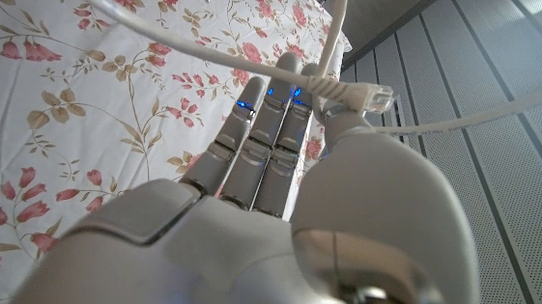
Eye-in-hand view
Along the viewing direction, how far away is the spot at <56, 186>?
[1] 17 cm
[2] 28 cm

2

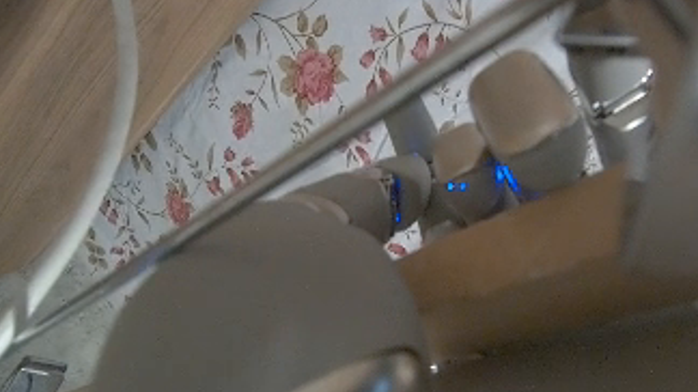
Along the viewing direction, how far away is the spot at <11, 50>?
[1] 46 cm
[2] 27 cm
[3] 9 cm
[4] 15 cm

1

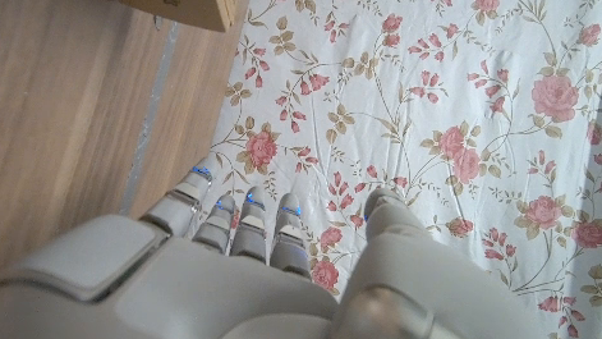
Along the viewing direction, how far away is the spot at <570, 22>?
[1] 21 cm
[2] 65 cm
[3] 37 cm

2

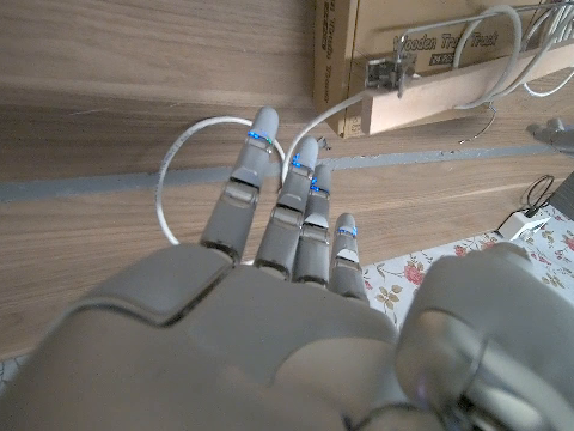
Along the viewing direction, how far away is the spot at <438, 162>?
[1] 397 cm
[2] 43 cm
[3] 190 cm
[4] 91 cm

2

